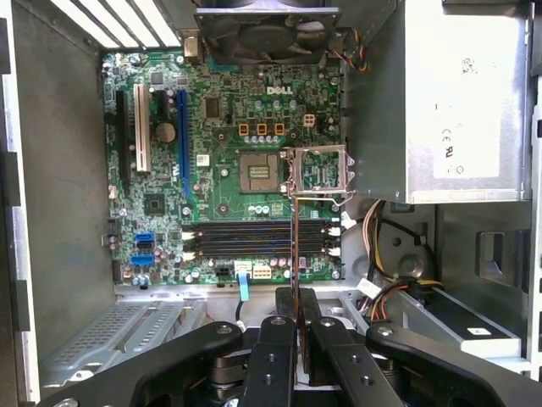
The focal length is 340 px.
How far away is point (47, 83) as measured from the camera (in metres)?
0.261

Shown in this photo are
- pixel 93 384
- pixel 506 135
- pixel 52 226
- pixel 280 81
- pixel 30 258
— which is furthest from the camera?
pixel 280 81

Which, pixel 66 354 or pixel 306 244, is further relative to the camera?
pixel 306 244

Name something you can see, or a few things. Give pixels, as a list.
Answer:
- ram [294, 237]

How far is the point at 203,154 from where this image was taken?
0.347m

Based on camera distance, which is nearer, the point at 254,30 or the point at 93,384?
the point at 93,384

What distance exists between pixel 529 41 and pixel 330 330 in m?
0.223

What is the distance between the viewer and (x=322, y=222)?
1.146ft

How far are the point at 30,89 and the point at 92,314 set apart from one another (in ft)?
0.665

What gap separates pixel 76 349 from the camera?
26.0cm

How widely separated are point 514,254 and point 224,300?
0.275m

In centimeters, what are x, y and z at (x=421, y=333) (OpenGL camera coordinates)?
(12.4, -10.4, -27.4)

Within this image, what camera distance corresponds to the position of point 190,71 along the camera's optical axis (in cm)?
34.1

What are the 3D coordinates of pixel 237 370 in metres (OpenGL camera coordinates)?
(-0.011, -0.053, -0.107)

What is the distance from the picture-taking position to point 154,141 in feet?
1.125

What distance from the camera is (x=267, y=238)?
13.77 inches

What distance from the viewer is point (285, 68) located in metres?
0.343

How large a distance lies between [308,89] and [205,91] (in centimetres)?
10.6
